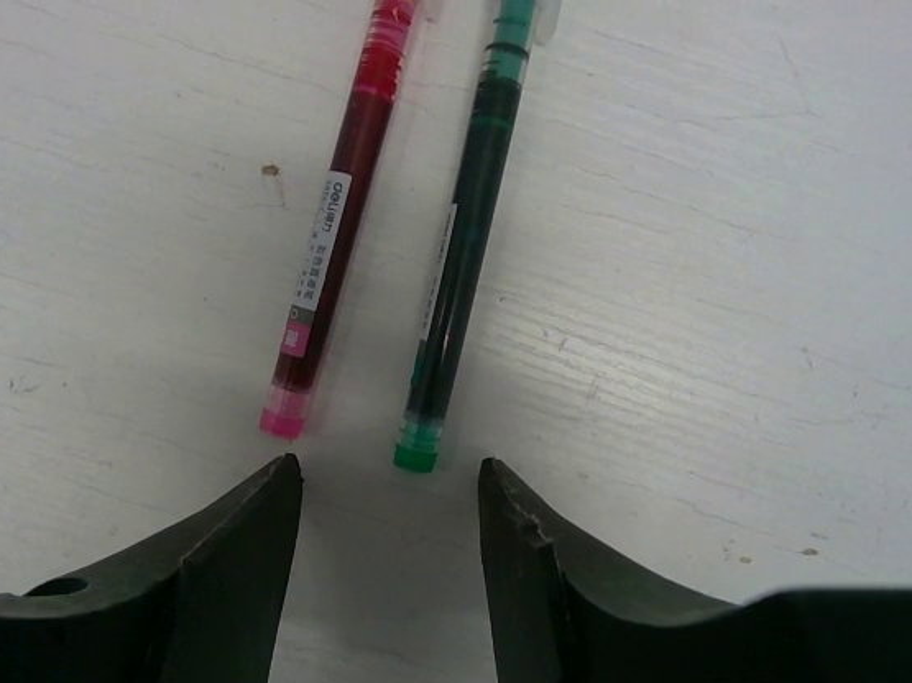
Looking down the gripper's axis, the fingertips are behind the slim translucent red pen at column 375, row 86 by 55mm.
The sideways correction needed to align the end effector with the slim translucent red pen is 2mm left.
